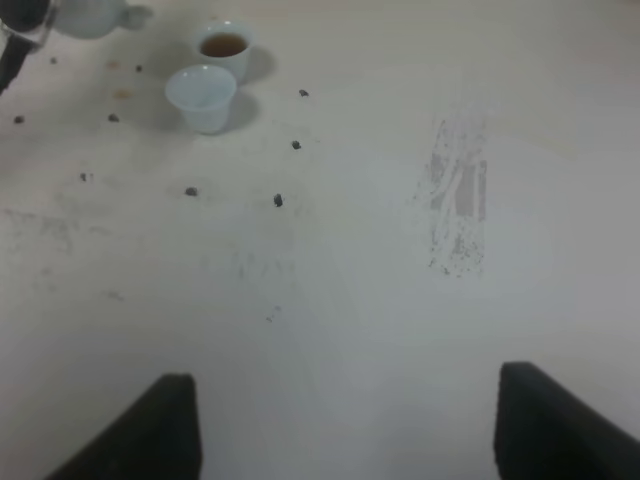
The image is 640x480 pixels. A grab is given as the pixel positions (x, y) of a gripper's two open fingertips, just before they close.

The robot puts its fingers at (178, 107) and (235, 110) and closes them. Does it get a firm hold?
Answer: No

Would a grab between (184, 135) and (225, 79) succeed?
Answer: No

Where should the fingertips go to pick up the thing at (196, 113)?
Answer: [[160, 117], [250, 103]]

